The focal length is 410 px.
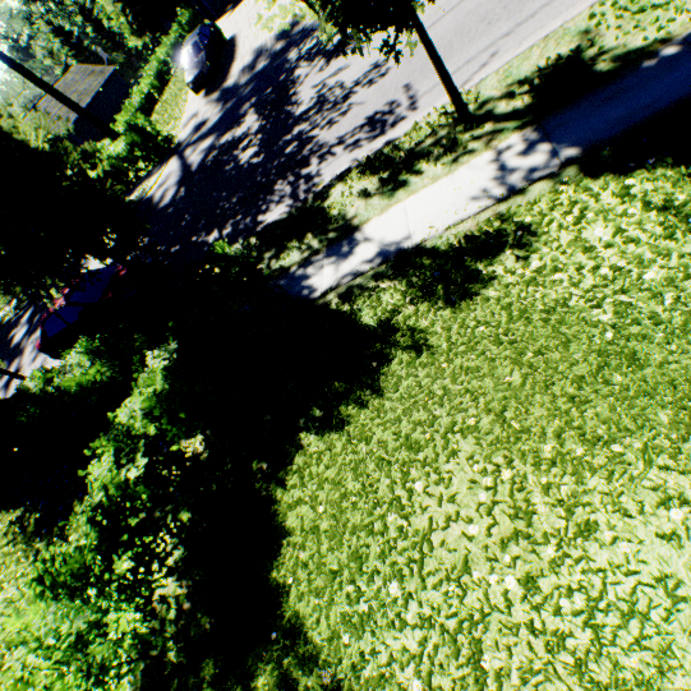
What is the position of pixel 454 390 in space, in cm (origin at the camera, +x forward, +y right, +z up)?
(427, 116, -46)

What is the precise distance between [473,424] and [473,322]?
1.30 m

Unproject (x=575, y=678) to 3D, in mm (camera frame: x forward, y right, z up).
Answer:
(2550, 1435, -2062)

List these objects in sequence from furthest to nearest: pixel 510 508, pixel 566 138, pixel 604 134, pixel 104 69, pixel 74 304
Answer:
1. pixel 104 69
2. pixel 74 304
3. pixel 566 138
4. pixel 604 134
5. pixel 510 508

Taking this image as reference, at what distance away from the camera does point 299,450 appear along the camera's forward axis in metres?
5.34

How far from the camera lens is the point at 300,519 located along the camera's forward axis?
4584 mm

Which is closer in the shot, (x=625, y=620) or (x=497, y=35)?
(x=625, y=620)

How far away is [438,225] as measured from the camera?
19.4ft

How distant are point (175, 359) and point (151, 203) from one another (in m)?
15.7

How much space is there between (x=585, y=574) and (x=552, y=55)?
707cm

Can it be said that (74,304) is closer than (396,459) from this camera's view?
No

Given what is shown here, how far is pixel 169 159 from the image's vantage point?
20.3 meters

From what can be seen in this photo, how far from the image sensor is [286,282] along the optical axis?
25.8 ft

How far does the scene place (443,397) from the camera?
4353 mm

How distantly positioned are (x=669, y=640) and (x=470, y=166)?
5790 millimetres

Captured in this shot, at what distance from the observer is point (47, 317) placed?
1224 centimetres

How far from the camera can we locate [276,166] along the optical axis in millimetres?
11277

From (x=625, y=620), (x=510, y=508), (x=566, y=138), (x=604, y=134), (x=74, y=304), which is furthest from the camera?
(x=74, y=304)

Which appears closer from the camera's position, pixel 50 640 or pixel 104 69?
pixel 50 640

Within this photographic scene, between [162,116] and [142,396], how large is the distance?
1112 inches

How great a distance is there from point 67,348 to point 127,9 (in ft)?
194

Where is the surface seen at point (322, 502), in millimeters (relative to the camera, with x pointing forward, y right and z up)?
(4554, -232, -1700)

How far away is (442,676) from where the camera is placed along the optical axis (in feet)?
9.93
